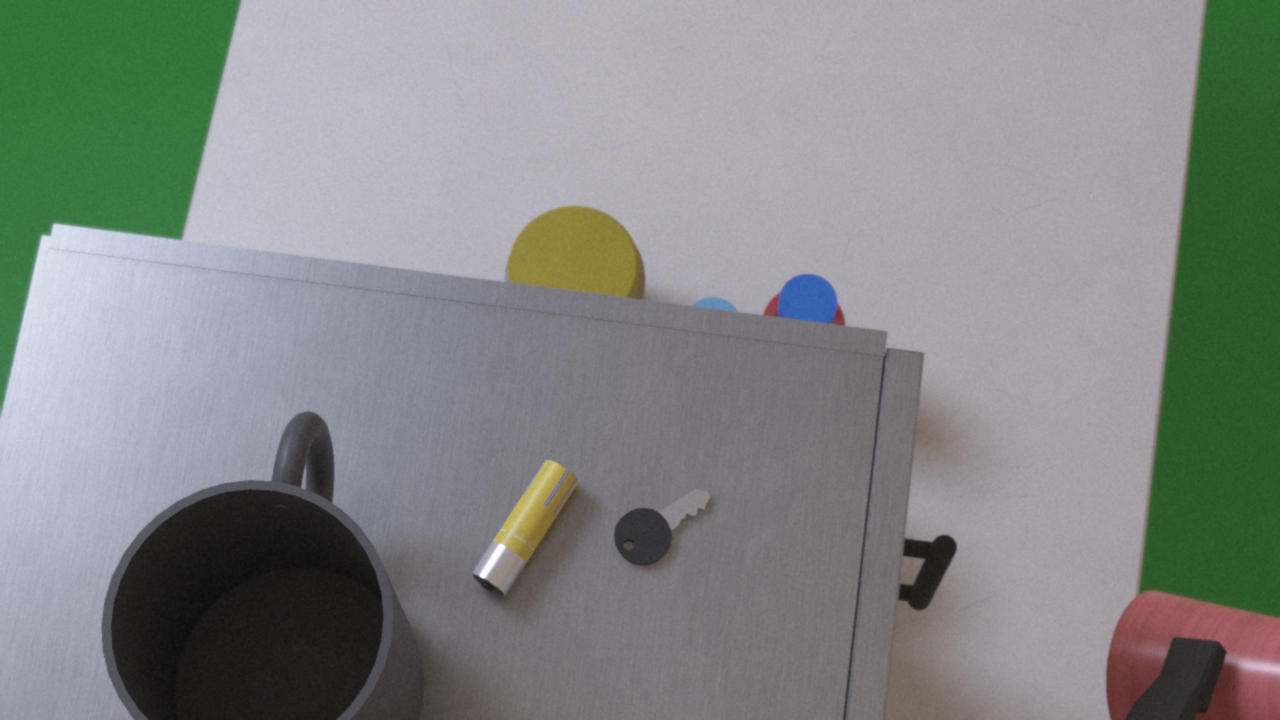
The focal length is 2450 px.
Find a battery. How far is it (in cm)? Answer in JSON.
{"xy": [525, 527], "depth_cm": 87.6}
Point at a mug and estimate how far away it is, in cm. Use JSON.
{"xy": [261, 605], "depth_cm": 87.8}
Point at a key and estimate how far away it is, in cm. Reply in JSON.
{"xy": [655, 528], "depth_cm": 88.7}
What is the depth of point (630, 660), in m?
0.875
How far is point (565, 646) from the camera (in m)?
0.877
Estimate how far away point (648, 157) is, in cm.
141.8
